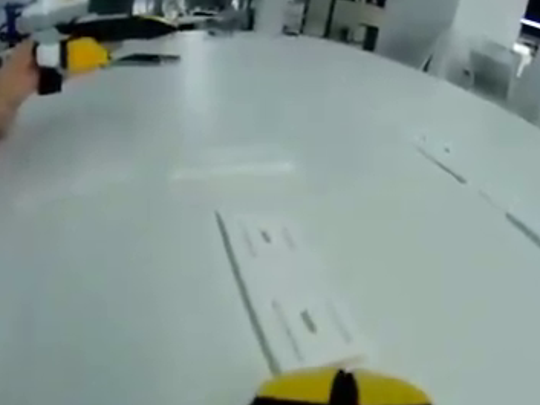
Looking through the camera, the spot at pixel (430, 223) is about 19 cm away.
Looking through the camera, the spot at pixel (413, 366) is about 11 cm away.
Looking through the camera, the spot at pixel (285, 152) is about 27 cm away.
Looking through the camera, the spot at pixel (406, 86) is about 62 cm away.
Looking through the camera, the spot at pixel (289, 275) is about 15 cm away.
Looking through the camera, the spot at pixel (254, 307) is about 14 cm away.
